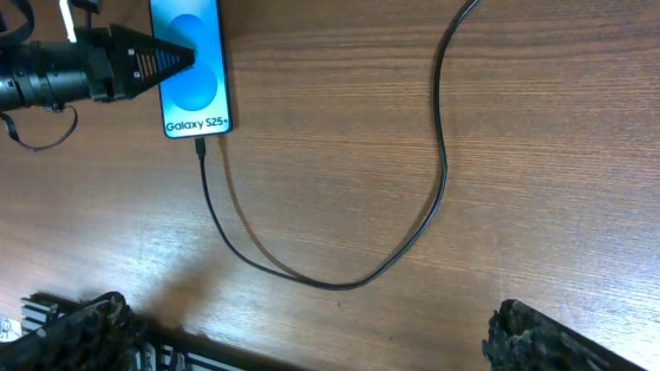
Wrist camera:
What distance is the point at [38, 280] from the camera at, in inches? 23.4 inches.
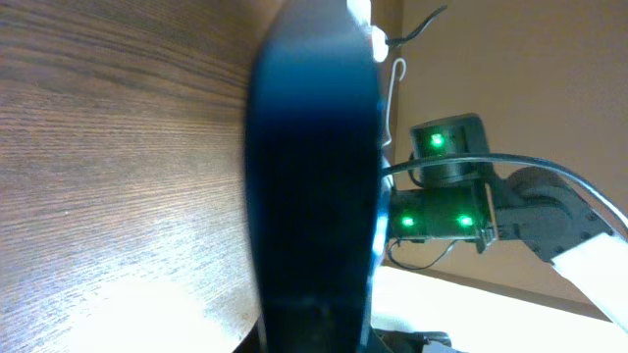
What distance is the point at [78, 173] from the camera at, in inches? 7.0 inches.
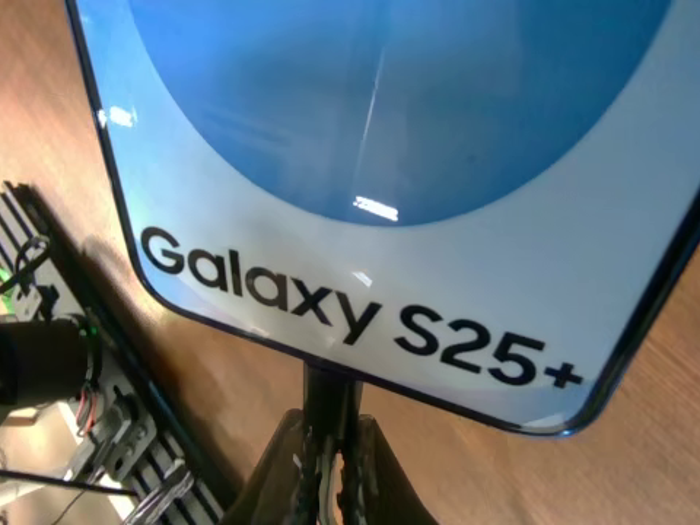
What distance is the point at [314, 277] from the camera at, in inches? 2.8 inches.
